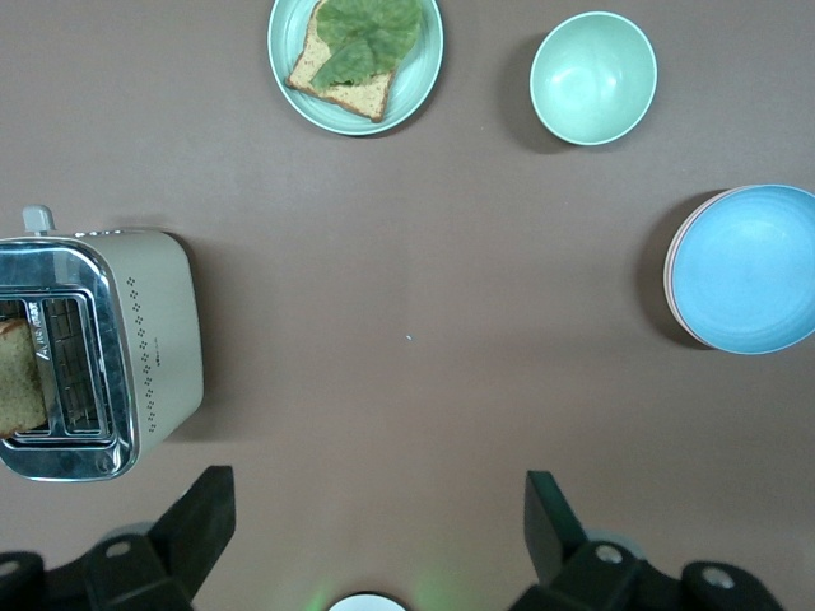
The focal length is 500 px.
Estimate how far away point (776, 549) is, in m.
0.69
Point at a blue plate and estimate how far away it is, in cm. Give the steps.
Pixel: (740, 264)
Edge pixels: (739, 189), (739, 353)
Size in the image = 353 - 189 = 164 px
Actual size ≈ 19.7 cm
Depth = focal length · actual size / size in the image = 500 · 19.7 / 164 = 60.1 cm
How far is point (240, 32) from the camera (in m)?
0.57
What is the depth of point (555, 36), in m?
0.53
